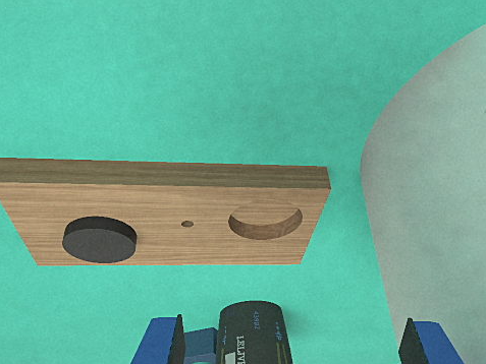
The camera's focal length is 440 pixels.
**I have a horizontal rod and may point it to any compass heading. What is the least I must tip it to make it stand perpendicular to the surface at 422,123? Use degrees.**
2

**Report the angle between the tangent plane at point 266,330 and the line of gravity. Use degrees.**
6

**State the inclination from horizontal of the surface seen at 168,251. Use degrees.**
0

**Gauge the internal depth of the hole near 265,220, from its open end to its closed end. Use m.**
0.010

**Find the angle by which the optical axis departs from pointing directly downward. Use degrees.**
52

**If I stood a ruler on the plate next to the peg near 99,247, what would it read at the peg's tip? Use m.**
0.007

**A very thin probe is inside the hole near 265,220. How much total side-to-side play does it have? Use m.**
0.038

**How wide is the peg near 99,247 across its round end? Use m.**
0.035

